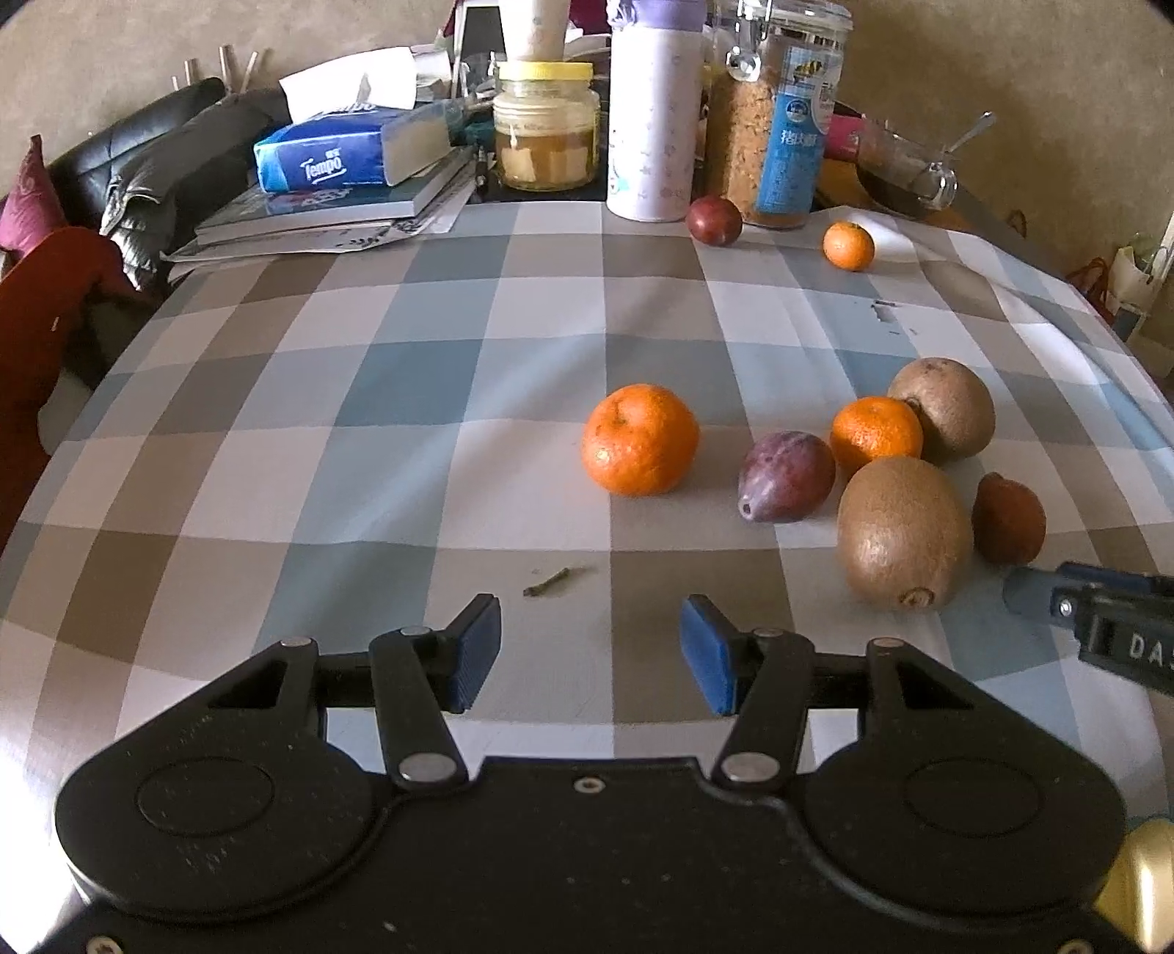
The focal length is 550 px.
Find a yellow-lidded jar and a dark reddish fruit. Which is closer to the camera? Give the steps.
Yellow-lidded jar: at (548, 104), depth ≈ 35.3 cm
Dark reddish fruit: at (789, 472), depth ≈ 18.7 cm
Depths: 18.7 < 35.3
Closer to the camera: dark reddish fruit
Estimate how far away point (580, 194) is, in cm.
41.1
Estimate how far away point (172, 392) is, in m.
0.257
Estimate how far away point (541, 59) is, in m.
0.390
